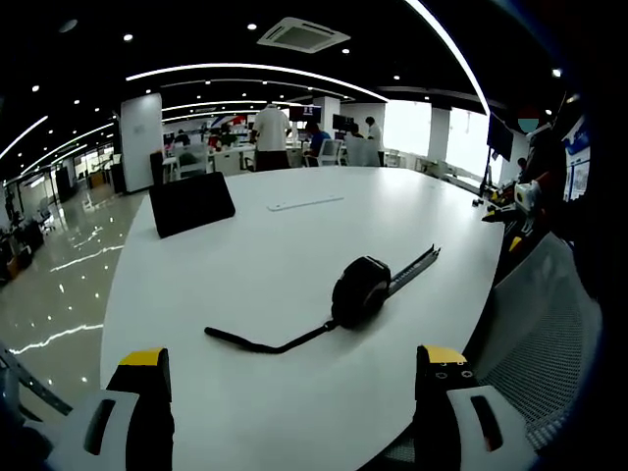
- Which sits in front relative to the camera, the spot at pixel 305,91 or the spot at pixel 451,109?
- The spot at pixel 451,109.
- What's the spatial distance between the spot at pixel 138,280 and the spot at pixel 216,242? [m]
- About 0.2 metres.
- dist the spot at pixel 394,112 to the spot at pixel 146,161? [m]
- About 7.0 metres.
- What depth would a depth sensor at the camera report for the spot at pixel 257,250? [m]
- About 0.4 metres.
- How far does the camera sit from the spot at pixel 138,280? [m]
- About 0.3 metres.
